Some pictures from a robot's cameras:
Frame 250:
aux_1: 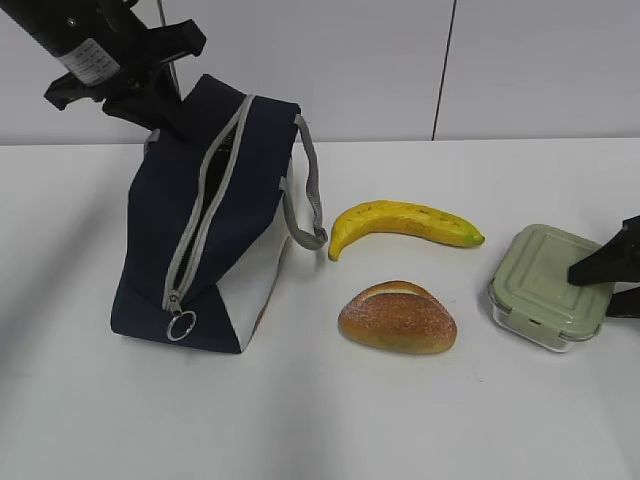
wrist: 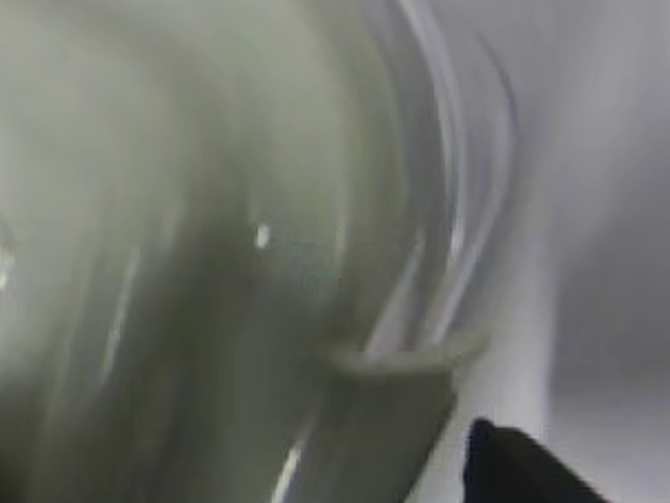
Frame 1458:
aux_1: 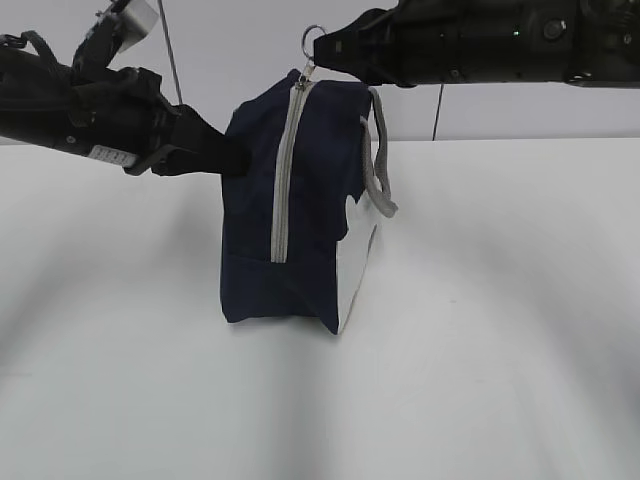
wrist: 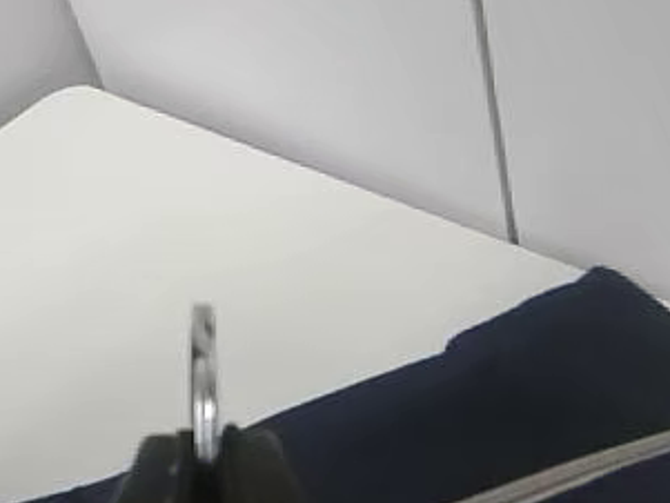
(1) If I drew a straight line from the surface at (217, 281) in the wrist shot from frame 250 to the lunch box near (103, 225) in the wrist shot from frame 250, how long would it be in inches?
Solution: 0.5 inches
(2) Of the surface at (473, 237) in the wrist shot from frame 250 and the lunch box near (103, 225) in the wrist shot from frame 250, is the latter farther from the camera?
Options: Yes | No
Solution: No
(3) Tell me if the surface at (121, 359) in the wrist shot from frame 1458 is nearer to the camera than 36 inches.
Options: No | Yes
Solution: Yes
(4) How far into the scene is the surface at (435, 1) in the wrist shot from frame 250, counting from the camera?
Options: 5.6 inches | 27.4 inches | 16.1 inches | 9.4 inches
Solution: 5.6 inches
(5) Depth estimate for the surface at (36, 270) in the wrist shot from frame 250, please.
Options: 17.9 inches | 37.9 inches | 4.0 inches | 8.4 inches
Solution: 4.0 inches
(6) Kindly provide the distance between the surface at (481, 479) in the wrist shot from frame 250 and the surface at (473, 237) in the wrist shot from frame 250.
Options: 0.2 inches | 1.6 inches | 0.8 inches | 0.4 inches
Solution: 1.6 inches
